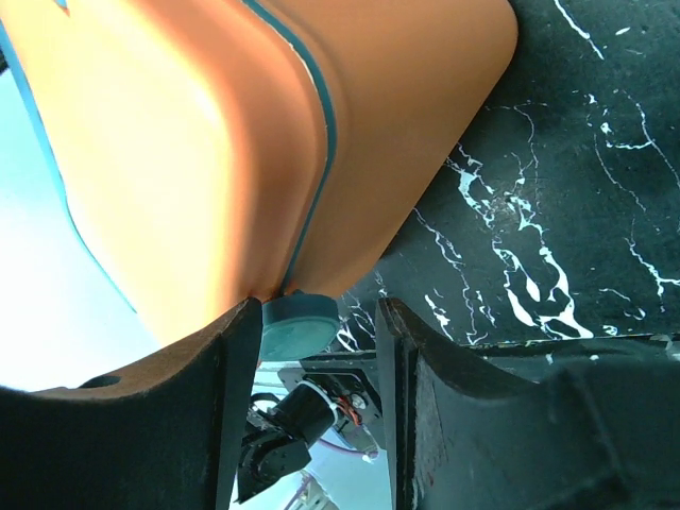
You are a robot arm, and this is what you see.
The surface at [342, 397] is farther from the camera than the surface at [357, 114] by 35.9 centimeters.
The distance between the lens and the surface at [12, 323] is 59.5 centimeters.
The range from the camera to the surface at [109, 33] is 10.8 centimeters.
